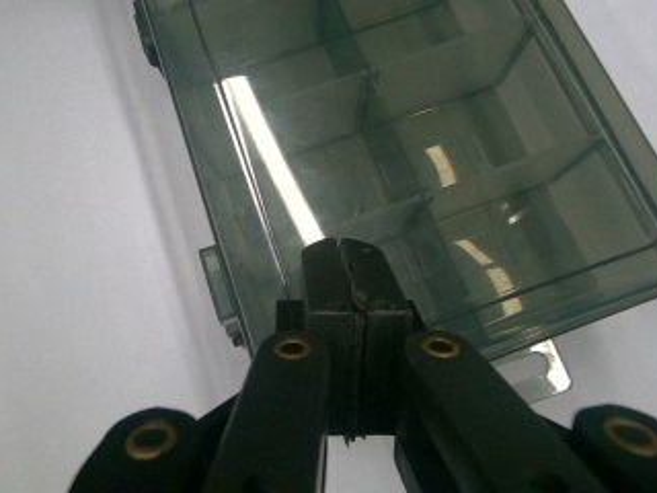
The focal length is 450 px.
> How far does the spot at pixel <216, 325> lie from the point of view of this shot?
around 17.4 centimeters
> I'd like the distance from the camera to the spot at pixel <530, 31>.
around 16.6 centimeters
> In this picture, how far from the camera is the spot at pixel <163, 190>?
around 18.8 centimeters
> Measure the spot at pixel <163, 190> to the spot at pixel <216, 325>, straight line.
around 6.3 centimeters
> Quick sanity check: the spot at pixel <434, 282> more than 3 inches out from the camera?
yes
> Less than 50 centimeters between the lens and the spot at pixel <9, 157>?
yes
